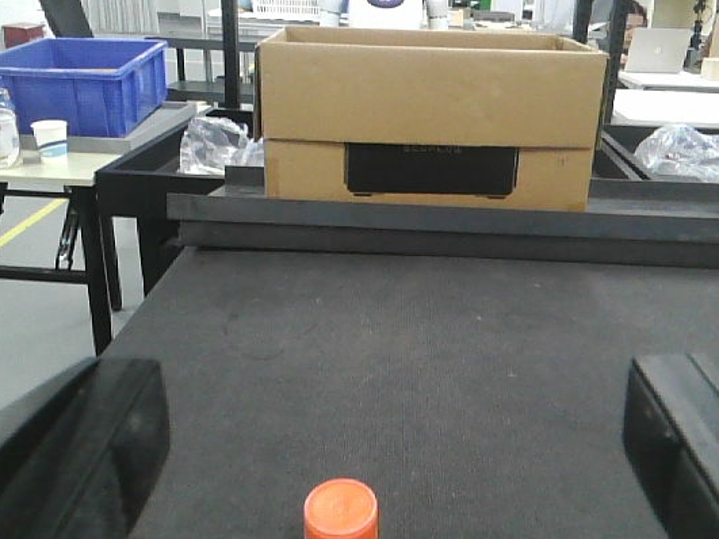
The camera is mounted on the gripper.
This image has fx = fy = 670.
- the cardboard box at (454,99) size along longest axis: 45.2 cm
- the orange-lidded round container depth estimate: 41.5 cm
